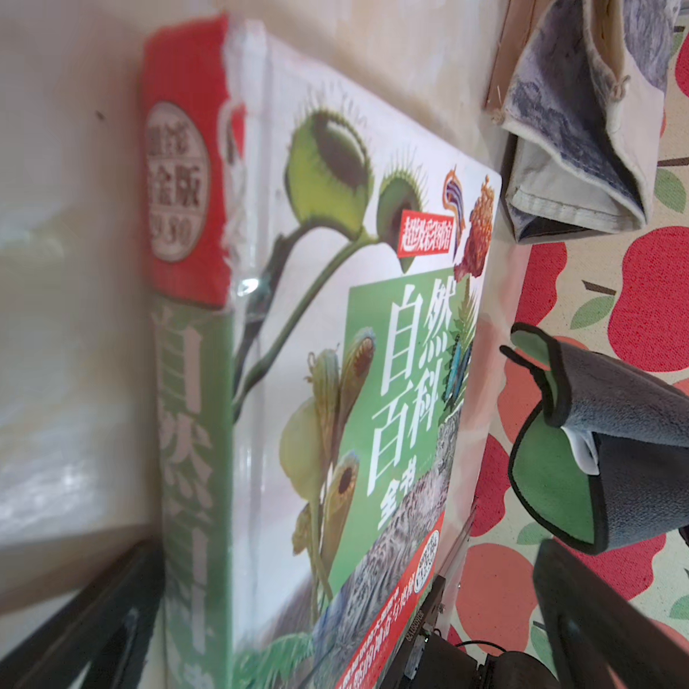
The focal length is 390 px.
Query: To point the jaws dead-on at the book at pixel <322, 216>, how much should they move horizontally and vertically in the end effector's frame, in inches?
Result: Left 0.2 inches, then up 2.9 inches.
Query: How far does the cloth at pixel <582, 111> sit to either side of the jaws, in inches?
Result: Right 6.3 inches.
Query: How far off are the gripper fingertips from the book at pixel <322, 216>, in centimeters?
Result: 7.6 centimeters.
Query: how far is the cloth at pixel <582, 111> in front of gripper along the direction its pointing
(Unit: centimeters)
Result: 23.5 centimeters.
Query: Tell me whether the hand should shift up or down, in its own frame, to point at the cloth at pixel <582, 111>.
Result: Up.
